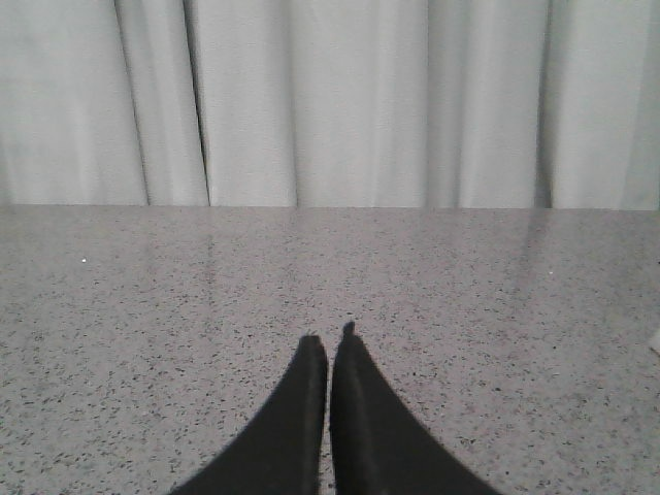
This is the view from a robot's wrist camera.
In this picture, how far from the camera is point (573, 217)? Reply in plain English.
Point (573, 217) lies at roughly 22.8 in from the camera.
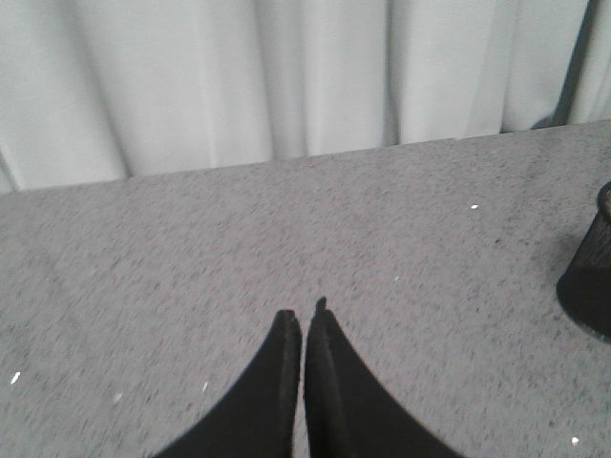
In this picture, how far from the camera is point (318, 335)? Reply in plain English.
Point (318, 335) lies at roughly 3.8 in from the camera.
